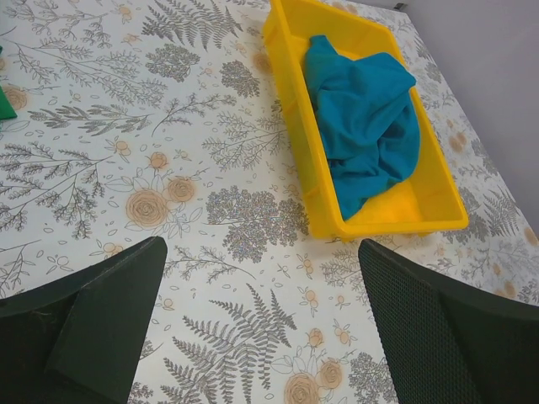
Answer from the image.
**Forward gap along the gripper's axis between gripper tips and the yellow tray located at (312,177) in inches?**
7.7 inches

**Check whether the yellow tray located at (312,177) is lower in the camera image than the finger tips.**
no

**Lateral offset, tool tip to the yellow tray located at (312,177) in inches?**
2.3 inches right

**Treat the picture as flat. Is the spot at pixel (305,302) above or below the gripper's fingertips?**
below

